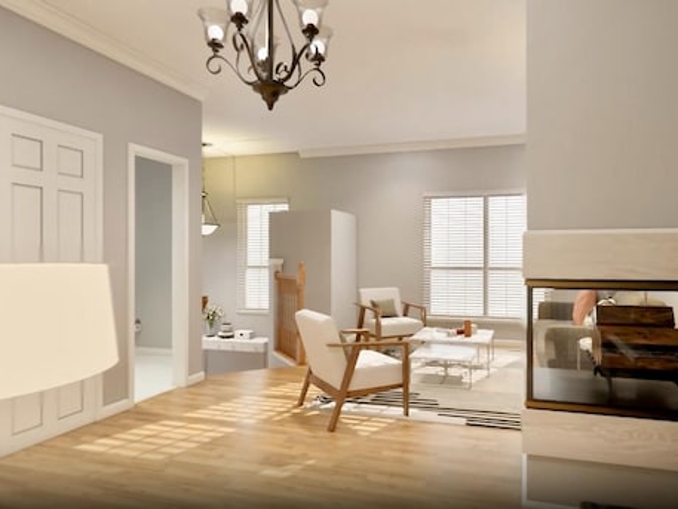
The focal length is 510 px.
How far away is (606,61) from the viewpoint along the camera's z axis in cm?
208

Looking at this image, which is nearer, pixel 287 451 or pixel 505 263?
pixel 287 451

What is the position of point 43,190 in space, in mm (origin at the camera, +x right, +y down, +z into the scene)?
(-1976, -430, 3581)

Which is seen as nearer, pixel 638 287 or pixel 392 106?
pixel 638 287

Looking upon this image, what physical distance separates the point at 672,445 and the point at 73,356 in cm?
218

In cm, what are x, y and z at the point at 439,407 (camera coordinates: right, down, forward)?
(84, 127, 415)

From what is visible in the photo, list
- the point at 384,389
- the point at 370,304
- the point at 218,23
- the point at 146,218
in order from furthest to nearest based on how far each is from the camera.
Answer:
the point at 146,218 > the point at 370,304 > the point at 384,389 > the point at 218,23

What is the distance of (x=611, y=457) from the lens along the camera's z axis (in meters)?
2.05

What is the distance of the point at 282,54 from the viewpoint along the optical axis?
4.19 metres

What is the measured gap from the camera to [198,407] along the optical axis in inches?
170

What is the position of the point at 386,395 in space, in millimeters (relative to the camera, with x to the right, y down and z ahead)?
(438, 1279, 4585)

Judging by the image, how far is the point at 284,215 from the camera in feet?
23.5

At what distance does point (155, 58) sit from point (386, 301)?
395 centimetres

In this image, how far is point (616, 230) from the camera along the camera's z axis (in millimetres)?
2045

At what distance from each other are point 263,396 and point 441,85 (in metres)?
3.36

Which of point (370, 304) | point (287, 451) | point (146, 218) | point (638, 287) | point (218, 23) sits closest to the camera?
point (638, 287)

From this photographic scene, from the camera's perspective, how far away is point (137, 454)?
130 inches

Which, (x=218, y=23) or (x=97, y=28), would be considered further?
(x=97, y=28)

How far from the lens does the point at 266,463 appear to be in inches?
122

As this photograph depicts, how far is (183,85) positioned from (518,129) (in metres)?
4.15

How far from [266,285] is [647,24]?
675cm

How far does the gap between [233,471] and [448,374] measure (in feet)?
9.28

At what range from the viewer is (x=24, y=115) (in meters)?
3.43
